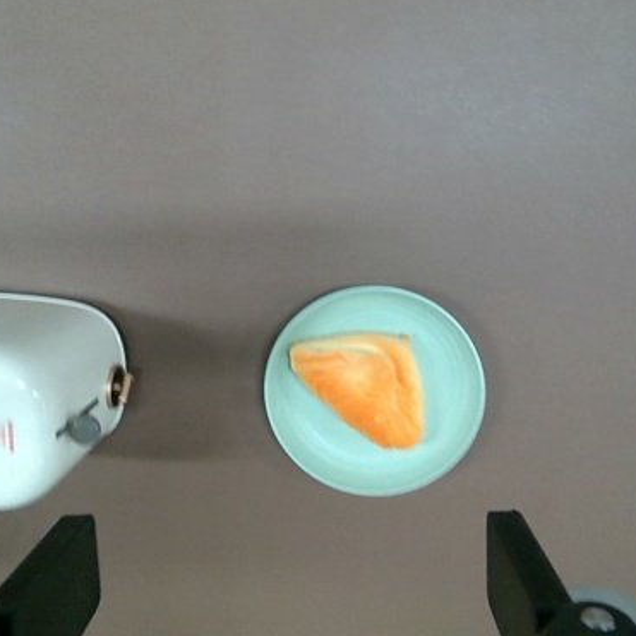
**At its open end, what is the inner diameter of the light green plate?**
0.18 m

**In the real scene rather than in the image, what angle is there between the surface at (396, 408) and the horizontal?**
28 degrees

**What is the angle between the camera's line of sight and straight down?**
15 degrees

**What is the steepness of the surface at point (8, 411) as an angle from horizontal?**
5 degrees

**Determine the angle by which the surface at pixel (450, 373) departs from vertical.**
82 degrees

